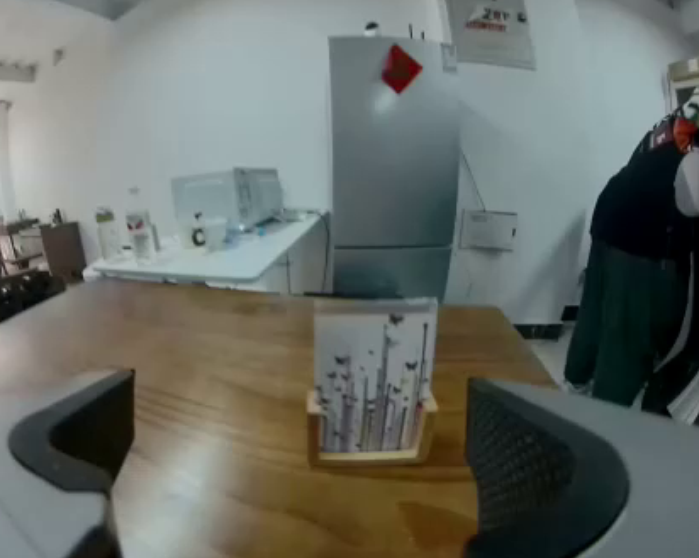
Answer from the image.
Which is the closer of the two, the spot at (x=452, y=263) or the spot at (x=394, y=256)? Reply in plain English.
The spot at (x=394, y=256) is nearer.
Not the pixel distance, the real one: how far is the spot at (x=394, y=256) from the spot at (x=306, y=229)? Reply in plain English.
Looks like 391mm.
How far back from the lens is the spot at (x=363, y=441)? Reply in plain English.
The depth is 224mm.
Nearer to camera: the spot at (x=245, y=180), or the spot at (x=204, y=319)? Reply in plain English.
I'd say the spot at (x=204, y=319).
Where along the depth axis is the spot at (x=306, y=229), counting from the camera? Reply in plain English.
Roughly 950mm from the viewpoint.
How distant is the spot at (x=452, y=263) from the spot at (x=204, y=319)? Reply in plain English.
1399mm
